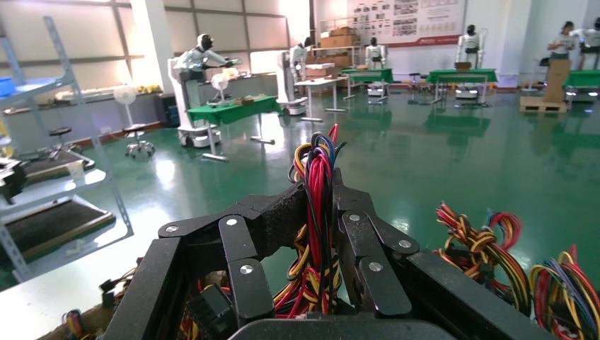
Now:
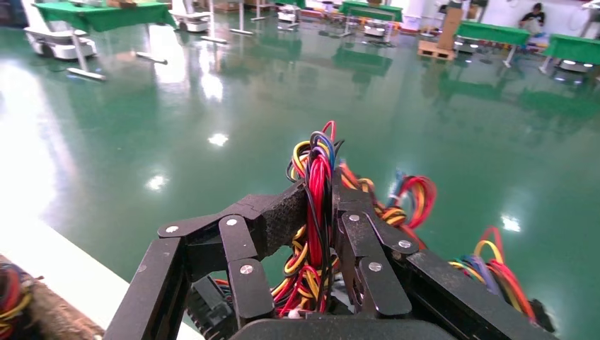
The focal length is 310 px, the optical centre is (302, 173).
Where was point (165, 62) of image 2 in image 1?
[272, 142]
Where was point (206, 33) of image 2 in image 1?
[305, 115]
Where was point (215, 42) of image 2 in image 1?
[312, 121]
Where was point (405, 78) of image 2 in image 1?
[507, 136]
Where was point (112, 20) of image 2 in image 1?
[236, 114]
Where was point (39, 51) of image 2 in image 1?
[184, 143]
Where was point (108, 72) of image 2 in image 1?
[228, 154]
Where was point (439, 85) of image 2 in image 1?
[551, 140]
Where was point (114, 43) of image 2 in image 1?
[232, 131]
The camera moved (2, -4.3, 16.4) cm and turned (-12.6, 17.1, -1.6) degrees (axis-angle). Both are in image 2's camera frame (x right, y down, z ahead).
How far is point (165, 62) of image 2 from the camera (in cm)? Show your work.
In image 1: (272, 142)
Lens distortion: small
Corrected for the turn = (272, 142) rotated by (12.6, -17.1, 1.6) degrees = (170, 62)
Shift in x = 170 − 165 = 5 px, too small to triangulate
Depth by eye ≈ 387.8 cm
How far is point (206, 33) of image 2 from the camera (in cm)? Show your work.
In image 1: (305, 115)
Lens distortion: small
Corrected for the turn = (305, 115) rotated by (12.6, -17.1, 1.6) degrees = (209, 34)
Shift in x = 209 − 206 = 3 px, too small to triangulate
Depth by eye ≈ 541.6 cm
